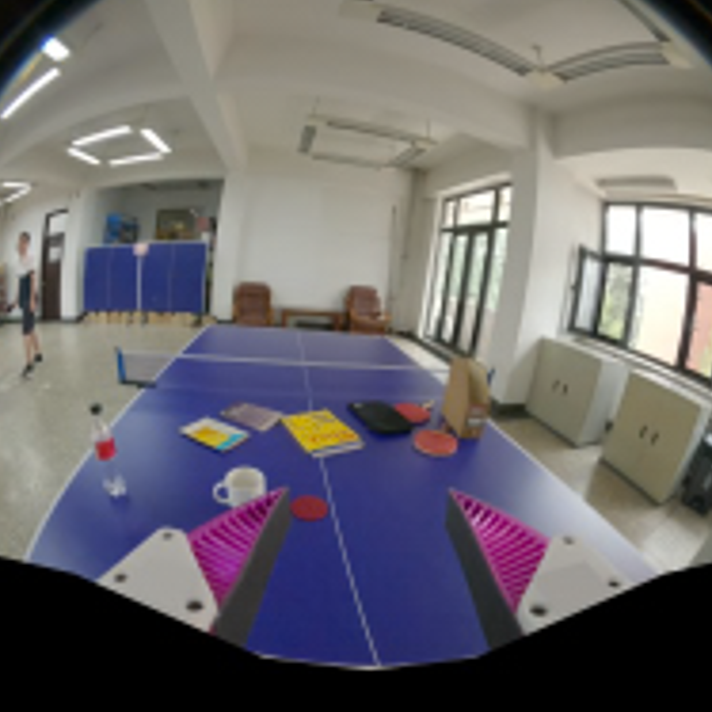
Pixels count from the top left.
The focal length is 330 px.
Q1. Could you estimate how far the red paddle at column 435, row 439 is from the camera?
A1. Looks like 44.6 inches.

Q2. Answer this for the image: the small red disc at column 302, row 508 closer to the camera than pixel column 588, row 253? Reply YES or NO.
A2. YES

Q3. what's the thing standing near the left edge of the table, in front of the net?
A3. it's a clear bottle with a red label.

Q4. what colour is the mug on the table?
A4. the mug is white.

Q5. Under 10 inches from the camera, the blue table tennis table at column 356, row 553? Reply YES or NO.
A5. NO

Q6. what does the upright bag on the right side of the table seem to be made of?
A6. brown paper

